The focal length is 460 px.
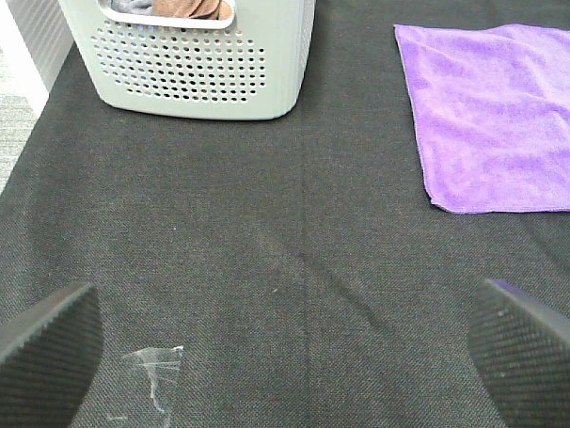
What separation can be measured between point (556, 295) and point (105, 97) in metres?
0.48

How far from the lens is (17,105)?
1.71m

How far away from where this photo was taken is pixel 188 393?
0.34 metres

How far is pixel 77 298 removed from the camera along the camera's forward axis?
10.8cm

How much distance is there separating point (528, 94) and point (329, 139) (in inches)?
10.01

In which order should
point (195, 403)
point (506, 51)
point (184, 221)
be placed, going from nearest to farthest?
1. point (195, 403)
2. point (184, 221)
3. point (506, 51)

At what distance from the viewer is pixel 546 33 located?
0.63 meters

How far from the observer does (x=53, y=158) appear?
47.3cm

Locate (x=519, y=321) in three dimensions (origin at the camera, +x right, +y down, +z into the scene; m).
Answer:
(0.050, 0.023, 0.101)

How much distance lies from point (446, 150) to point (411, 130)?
45mm

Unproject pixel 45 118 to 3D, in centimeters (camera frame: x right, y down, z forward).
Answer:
(-26.2, -10.5, 50.9)

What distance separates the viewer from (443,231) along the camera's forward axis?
17.00 inches

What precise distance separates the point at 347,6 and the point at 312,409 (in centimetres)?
55.8

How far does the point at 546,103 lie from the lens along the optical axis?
1.768 feet

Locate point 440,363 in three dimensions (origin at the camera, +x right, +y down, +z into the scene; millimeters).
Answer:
(118, 113, 359)

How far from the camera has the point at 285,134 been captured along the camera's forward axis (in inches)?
19.85

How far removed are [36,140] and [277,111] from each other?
25.5cm

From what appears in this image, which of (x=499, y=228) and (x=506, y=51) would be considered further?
(x=506, y=51)

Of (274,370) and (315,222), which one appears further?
(315,222)

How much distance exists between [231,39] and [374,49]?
0.26 meters

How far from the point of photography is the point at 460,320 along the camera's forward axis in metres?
0.38

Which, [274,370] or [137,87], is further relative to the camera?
[137,87]

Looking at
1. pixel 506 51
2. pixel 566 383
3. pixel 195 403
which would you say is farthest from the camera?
pixel 506 51
